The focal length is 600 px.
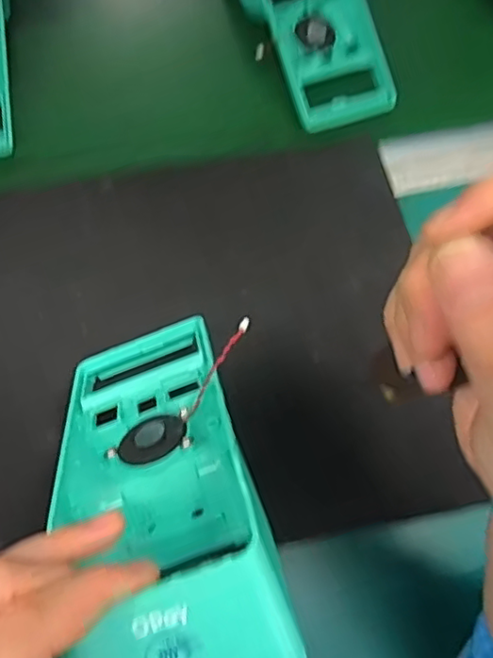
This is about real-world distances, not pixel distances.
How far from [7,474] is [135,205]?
7.26 inches

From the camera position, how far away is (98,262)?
0.376 m

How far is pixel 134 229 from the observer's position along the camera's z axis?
1.265 feet

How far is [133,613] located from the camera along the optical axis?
8.04 inches

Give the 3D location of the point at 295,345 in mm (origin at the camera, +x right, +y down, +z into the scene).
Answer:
(30, 10, 398)

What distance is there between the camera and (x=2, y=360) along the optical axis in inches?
13.65

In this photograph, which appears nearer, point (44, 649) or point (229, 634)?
point (44, 649)

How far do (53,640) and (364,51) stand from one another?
0.462 m

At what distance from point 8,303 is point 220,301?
134 mm

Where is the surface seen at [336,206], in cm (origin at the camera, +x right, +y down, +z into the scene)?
(6.0, -8.3, 40.8)

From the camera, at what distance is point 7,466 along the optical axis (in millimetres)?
329

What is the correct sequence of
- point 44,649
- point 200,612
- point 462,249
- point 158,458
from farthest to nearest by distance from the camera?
1. point 158,458
2. point 200,612
3. point 44,649
4. point 462,249

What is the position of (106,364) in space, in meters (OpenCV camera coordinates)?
(-0.080, 0.020, 0.334)

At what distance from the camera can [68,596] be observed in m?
0.187

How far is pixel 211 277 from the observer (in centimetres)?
39.3

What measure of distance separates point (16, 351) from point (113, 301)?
0.067 m

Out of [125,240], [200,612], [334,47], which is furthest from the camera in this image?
[334,47]

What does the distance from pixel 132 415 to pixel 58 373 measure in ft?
0.241

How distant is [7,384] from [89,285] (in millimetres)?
78

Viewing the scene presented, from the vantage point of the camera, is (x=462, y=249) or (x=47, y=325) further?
(x=47, y=325)

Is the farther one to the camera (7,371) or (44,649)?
(7,371)

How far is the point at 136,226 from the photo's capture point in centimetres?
38.7

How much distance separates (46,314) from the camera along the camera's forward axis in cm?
36.0
